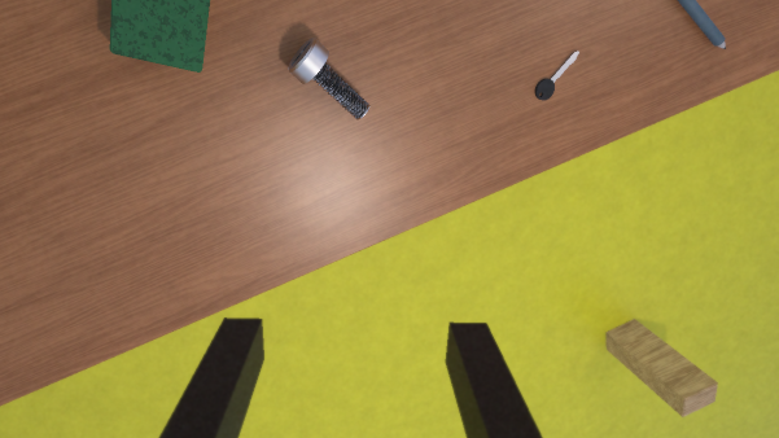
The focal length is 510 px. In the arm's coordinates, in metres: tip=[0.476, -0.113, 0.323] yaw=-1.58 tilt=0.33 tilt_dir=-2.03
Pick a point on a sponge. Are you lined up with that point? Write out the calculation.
Sponge: at (161, 12)
Spot straight below the gripper: (248, 112)
Offset right in the picture ~ -0.051 m
Offset up in the picture ~ 0.071 m
Picture right, in the arm's axes = (cos(yaw), sin(yaw)) = (cos(-1.58), sin(-1.58)) = (-0.009, -1.000)
Picture up, in the arm's axes = (-sin(yaw), cos(yaw)) = (1.000, -0.009)
Move = offset right * picture right + offset up * picture up = -0.051 * (-0.009, -1.000) + 0.071 * (1.000, -0.009) = (0.071, 0.050) m
Goal = tip + move = (0.476, -0.113) + (0.071, 0.050) = (0.547, -0.063) m
Distance to move = sqrt(0.071**2 + 0.050**2) = 0.087 m
Lined up (within 0.02 m)? 0.087 >= 0.02, so no
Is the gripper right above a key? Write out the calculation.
Key: at (548, 84)
Spot straight below the gripper: (248, 112)
Offset right in the picture ~ 0.265 m
Offset up in the picture ~ 0.012 m
Picture right, in the arm's axes = (cos(yaw), sin(yaw)) = (cos(-1.58), sin(-1.58)) = (-0.009, -1.000)
Picture up, in the arm's axes = (-sin(yaw), cos(yaw)) = (1.000, -0.009)
Move = offset right * picture right + offset up * picture up = 0.265 * (-0.009, -1.000) + 0.012 * (1.000, -0.009) = (0.010, -0.265) m
Goal = tip + move = (0.476, -0.113) + (0.010, -0.265) = (0.486, -0.378) m
Distance to move = sqrt(0.010**2 + (-0.265)**2) = 0.265 m
Lined up (within 0.02 m)? 0.265 >= 0.02, so no
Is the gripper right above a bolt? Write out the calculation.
Bolt: at (316, 68)
Spot straight below the gripper: (248, 112)
Offset right in the picture ~ 0.049 m
Offset up in the picture ~ 0.035 m
Picture right, in the arm's axes = (cos(yaw), sin(yaw)) = (cos(-1.58), sin(-1.58)) = (-0.009, -1.000)
Picture up, in the arm's axes = (-sin(yaw), cos(yaw)) = (1.000, -0.009)
Move = offset right * picture right + offset up * picture up = 0.049 * (-0.009, -1.000) + 0.035 * (1.000, -0.009) = (0.035, -0.049) m
Goal = tip + move = (0.476, -0.113) + (0.035, -0.049) = (0.511, -0.162) m
Distance to move = sqrt(0.035**2 + (-0.049)**2) = 0.060 m
Lined up (within 0.02 m)? 0.060 >= 0.02, so no
